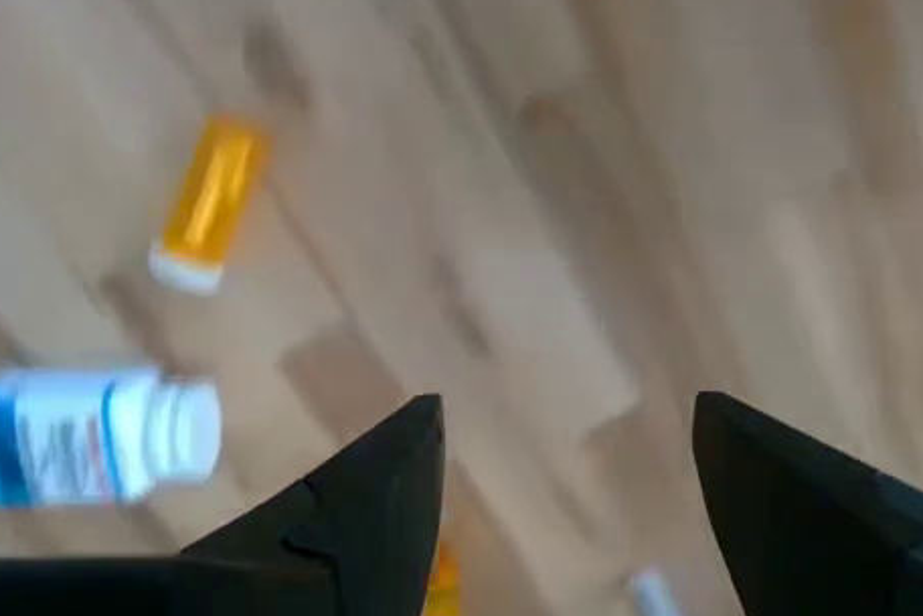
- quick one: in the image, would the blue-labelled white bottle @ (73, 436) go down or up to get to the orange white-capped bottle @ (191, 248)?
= up
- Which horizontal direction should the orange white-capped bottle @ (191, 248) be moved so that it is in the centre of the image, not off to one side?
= right
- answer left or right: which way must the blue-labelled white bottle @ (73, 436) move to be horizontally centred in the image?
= right
